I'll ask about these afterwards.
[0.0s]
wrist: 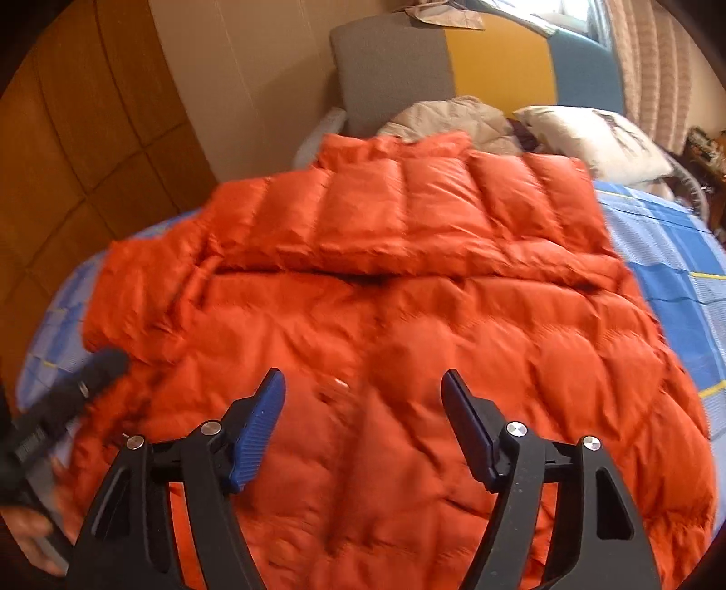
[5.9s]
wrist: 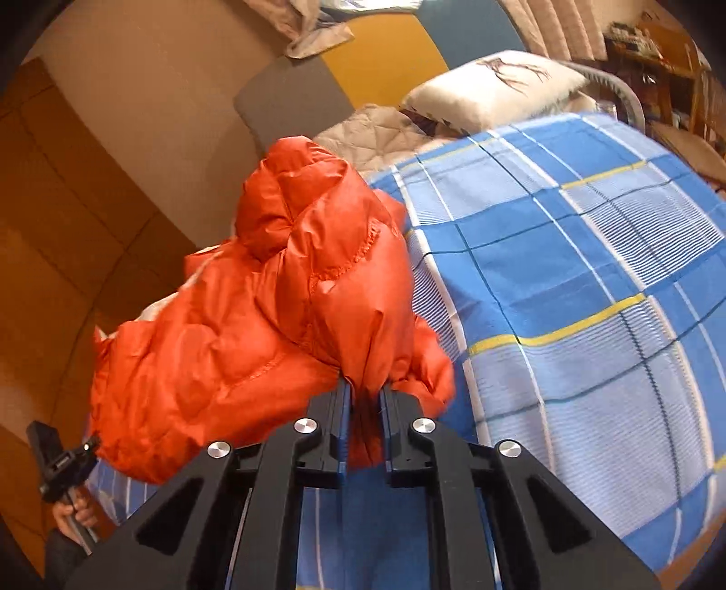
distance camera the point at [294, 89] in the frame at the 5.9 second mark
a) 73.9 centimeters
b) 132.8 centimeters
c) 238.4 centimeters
a
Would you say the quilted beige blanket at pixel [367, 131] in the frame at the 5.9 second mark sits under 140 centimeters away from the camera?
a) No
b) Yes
b
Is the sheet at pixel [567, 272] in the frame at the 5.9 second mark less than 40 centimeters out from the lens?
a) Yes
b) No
a
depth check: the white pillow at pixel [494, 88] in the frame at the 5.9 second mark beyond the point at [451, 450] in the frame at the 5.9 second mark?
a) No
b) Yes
b
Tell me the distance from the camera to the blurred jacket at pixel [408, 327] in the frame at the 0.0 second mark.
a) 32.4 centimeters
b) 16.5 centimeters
b
